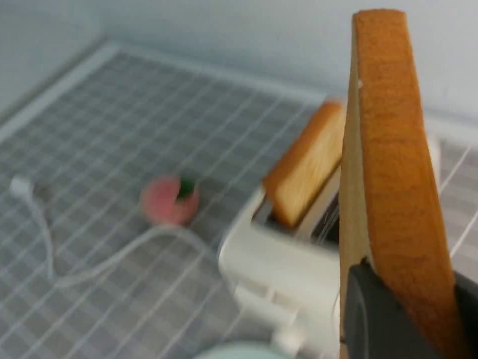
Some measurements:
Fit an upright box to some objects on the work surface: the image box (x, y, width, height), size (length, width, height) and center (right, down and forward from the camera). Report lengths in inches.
pink apple: [141, 176, 58, 49], [3.0, 2.5, 2.8], [-3.5, 1.6, 24.3] in

